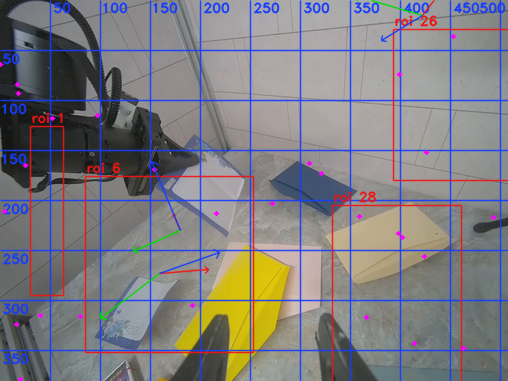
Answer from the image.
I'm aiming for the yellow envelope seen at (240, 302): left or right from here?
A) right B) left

B) left

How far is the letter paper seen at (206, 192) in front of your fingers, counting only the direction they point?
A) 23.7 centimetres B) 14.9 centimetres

A) 23.7 centimetres

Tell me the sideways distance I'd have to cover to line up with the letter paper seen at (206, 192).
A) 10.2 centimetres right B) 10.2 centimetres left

B) 10.2 centimetres left

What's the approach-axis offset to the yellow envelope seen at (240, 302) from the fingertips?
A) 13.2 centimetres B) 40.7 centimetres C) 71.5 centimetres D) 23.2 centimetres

D) 23.2 centimetres

